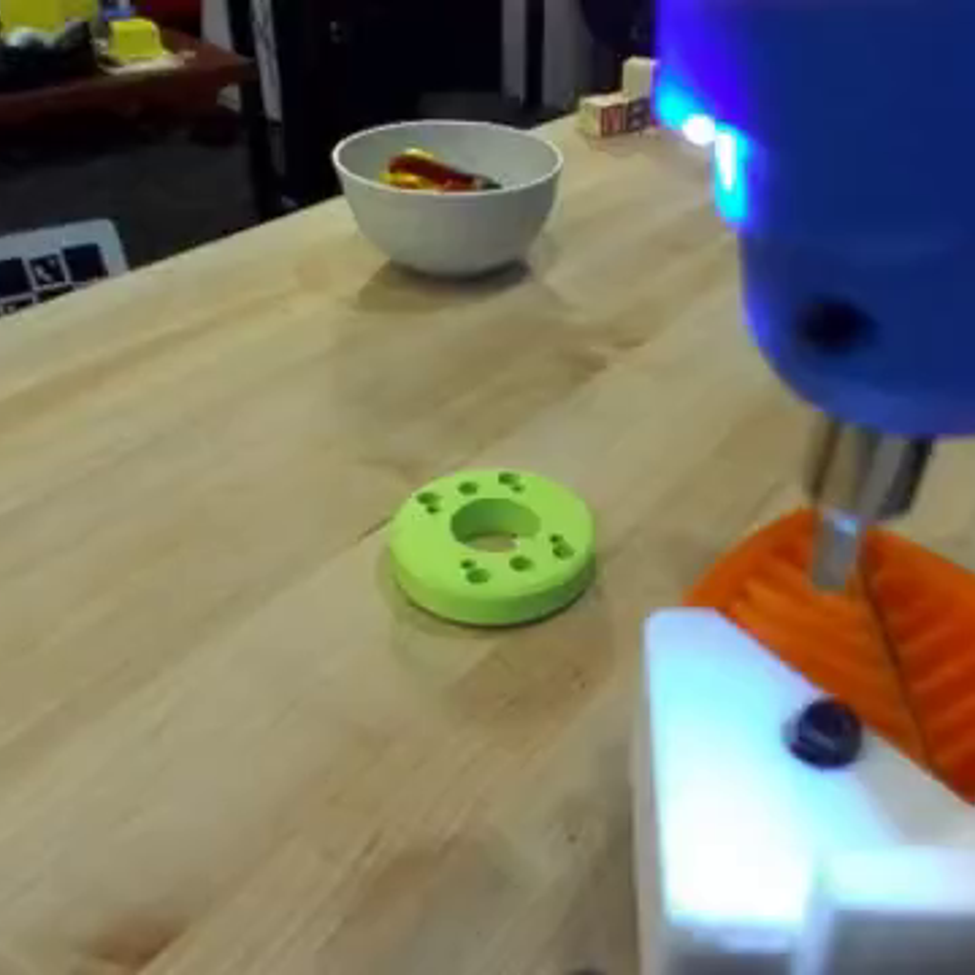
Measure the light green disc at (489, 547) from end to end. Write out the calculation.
True span ~ 8.4 cm
Opposite edges: (391, 547), (591, 547)
Span in the image = 591 - 391 = 200 px
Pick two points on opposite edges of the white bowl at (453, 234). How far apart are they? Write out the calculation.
True span ~ 13.0 cm
Opposite edges: (348, 199), (553, 199)
Span in the image = 553 - 348 = 205 px
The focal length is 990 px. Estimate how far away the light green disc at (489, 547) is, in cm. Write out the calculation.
Depth = focal length * true span / span in the image = 990 * 8.4 / 200 = 41.6 cm
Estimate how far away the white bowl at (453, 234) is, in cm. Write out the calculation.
Depth = focal length * true span / span in the image = 990 * 13.0 / 205 = 62.8 cm
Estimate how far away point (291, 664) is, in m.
0.38
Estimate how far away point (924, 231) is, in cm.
6.9
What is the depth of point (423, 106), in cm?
230.3
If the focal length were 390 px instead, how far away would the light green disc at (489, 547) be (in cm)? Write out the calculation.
Depth = focal length * true span / span in the image = 390 * 8.4 / 200 = 16.4 cm
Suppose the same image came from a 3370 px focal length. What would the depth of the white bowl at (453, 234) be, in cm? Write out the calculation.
Depth = focal length * true span / span in the image = 3370 * 13.0 / 205 = 213.7 cm
